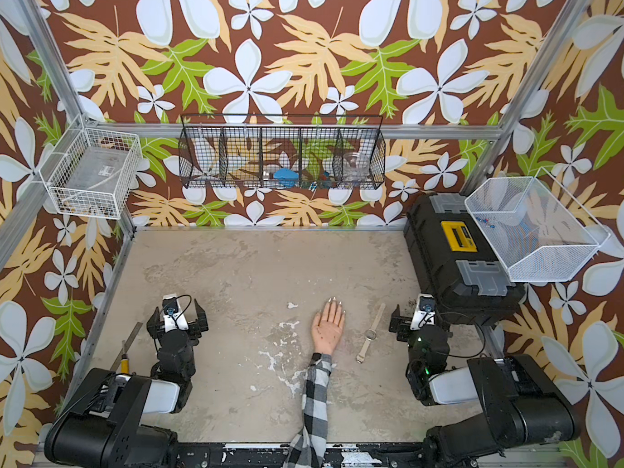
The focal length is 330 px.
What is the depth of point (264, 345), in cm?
94.4
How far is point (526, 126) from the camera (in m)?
0.892
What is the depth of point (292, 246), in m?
1.198
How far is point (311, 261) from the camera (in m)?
1.148
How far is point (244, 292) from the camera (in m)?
1.064
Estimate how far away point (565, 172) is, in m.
0.757
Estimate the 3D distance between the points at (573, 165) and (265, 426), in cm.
92.6
